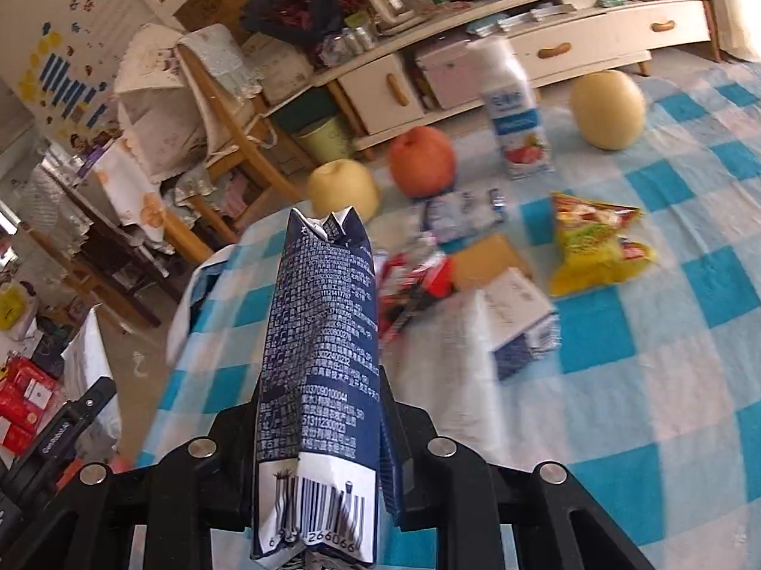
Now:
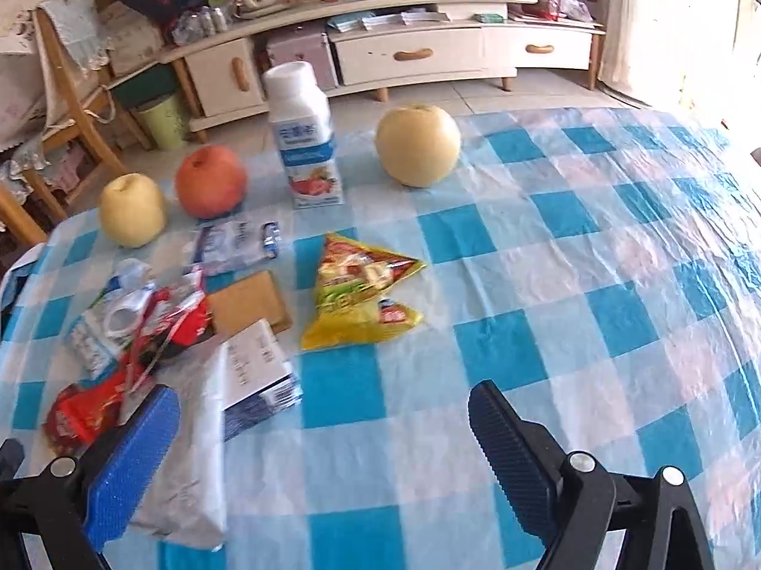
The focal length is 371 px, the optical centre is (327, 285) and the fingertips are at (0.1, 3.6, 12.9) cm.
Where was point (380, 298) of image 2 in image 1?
[619, 237]
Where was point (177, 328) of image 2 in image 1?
[431, 279]
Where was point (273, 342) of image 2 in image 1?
[529, 284]
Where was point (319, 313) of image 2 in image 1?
[566, 255]
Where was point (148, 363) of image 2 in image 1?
[396, 318]
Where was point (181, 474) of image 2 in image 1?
[455, 416]
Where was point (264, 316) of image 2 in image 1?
[512, 266]
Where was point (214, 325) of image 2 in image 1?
[455, 284]
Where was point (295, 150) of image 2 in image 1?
[507, 117]
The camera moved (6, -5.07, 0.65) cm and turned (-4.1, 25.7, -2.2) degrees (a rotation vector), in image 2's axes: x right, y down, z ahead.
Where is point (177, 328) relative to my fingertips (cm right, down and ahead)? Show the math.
Match in image 1: (431, 279)
Lens distortion: too large to triangulate
Depth ≈ 24.9 cm
Right of the camera ≈ -10.8 cm
Down from the camera ≈ 3.1 cm
Offset = (right, down, depth) − fingertips = (-10.8, 3.1, 24.9) − (0.1, 3.6, 12.9) = (-10.9, -0.5, 12.0) cm
Is that point where the fingertips would close? no
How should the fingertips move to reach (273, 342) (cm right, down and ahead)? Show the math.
Match in image 1: (529, 284)
Lens distortion: large, but it mostly cancels out here
With the camera's turn undone = (529, 284) rotated by (4.1, -25.7, 2.2) degrees = (346, 263)
Disparity in y = 263 − 342 = -79 px
Pixels from centre = 263 − 285 = -22 px
Depth = (focal length × move down − pixels from centre × move ahead) / disparity = (371 × (-5.07) − (-22) × 0.65) / (-79) = (-1880.97 − (-14.3)) / (-79) = -1866.67 / (-79) = 23.6 cm
Right of the camera = (x − centre x) × depth / focal length = (273 − 327) × 23.6 / 371 = -3.4 cm
Down from the camera = (y − centre y) × depth / focal length = (342 − 285) × 23.6 / 371 = 3.6 cm
Offset = (right, down, depth) − fingertips = (-3.4, 3.6, 23.6) − (0.1, 3.6, 12.9) = (-3.5, 0.0, 10.7) cm
Is that point where the fingertips would close? no
